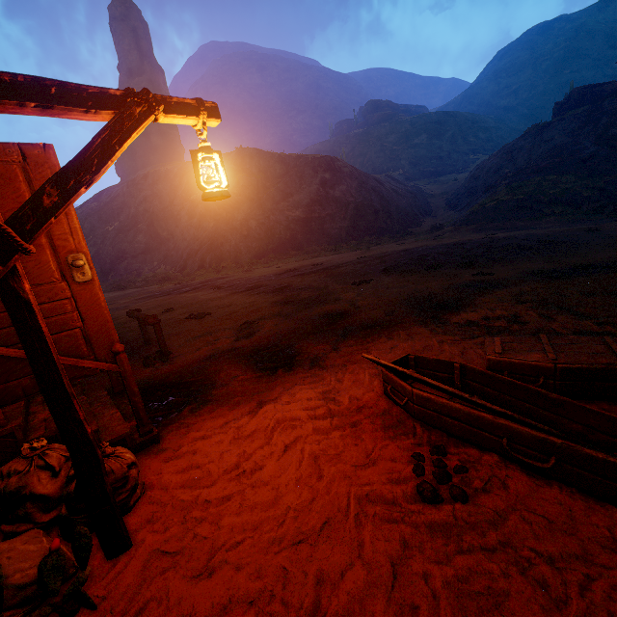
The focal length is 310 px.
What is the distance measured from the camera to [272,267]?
21484 mm

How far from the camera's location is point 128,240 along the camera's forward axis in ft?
114

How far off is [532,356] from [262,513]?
9.53 feet

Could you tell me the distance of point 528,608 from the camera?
1.53 metres

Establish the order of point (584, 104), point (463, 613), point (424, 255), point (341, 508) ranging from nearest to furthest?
1. point (463, 613)
2. point (341, 508)
3. point (424, 255)
4. point (584, 104)

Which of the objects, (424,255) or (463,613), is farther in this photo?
(424,255)

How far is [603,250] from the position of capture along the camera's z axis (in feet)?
29.4

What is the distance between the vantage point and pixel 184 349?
6641mm

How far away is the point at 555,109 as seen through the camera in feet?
96.9

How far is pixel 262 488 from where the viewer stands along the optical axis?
8.41 feet

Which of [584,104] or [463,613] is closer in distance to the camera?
[463,613]

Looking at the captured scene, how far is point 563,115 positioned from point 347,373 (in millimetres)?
38859

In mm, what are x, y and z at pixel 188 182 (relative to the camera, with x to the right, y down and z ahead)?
(-14857, -15573, 38188)

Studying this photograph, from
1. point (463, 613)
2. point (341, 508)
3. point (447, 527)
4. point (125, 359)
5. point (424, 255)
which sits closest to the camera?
point (463, 613)

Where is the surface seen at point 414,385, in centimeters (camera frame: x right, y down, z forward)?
(125, 91, 366)

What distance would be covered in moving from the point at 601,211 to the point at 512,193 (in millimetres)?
5939

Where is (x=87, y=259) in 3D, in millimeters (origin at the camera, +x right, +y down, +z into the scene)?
(-2189, -482, 3053)

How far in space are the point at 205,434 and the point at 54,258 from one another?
2313mm

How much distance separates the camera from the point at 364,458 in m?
2.70

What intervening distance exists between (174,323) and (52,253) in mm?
6665

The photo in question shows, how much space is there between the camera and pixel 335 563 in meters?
1.88

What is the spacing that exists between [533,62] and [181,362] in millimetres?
92529
